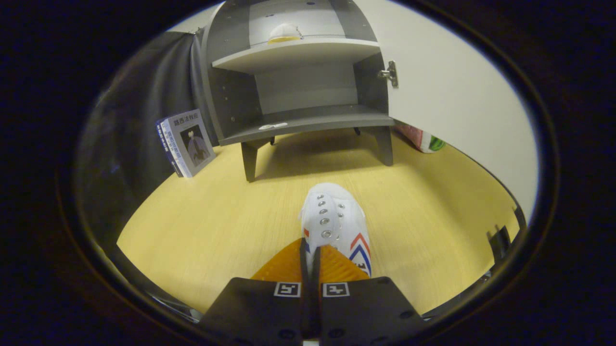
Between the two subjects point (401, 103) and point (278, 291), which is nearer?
point (278, 291)

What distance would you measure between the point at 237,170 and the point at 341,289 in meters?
0.430

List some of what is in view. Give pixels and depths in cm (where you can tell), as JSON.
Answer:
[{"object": "open door", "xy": [453, 91]}, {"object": "white shoe", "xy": [336, 221]}, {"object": "pink-and-green package", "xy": [423, 139], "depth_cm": 35.5}, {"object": "shoe cabinet", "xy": [298, 81], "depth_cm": 41.9}]

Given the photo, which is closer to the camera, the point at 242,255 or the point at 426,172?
the point at 242,255

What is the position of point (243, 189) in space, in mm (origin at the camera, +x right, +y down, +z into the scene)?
(-155, 26, 330)

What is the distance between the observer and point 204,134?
46.0 cm

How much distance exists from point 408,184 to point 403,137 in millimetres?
321

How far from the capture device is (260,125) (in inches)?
12.19

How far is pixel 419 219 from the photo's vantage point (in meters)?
0.205

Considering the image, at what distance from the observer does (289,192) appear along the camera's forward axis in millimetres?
305

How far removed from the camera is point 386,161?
13.52 inches

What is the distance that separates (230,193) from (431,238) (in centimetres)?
40.0

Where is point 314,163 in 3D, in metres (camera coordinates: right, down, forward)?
(0.005, -0.047, 0.394)

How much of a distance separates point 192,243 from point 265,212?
6.46 inches

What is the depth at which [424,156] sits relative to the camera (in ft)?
1.229

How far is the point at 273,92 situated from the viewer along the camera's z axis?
1.427ft

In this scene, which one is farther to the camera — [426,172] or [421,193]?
[426,172]

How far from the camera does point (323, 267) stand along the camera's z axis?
9.7cm
